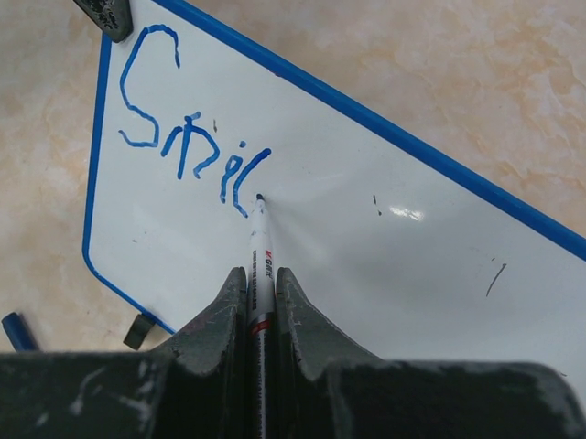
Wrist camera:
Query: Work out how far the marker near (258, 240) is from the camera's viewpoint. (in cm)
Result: About 15.8 cm.
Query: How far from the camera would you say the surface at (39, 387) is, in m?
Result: About 0.031 m.
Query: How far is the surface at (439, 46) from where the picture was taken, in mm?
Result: About 369 mm.
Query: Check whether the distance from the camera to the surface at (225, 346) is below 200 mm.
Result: Yes.
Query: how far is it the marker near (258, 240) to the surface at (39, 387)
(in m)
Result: About 0.128 m.
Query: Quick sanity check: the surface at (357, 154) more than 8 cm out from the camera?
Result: Yes.
